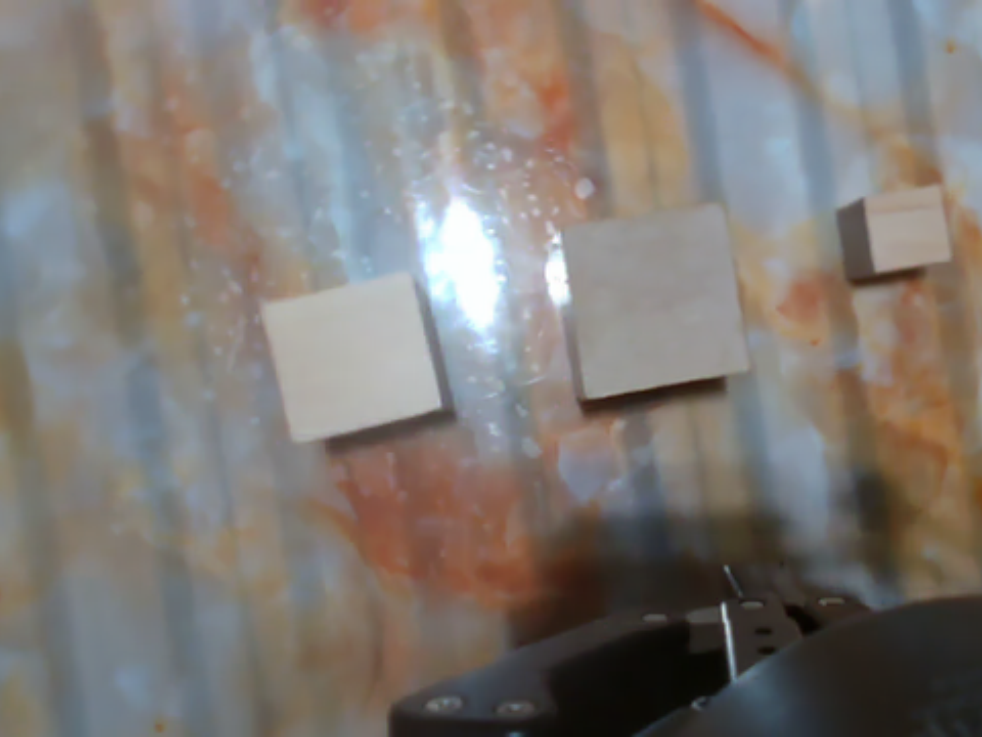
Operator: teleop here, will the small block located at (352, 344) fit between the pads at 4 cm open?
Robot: no
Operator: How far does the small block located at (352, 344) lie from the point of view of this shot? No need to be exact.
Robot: about 31 cm
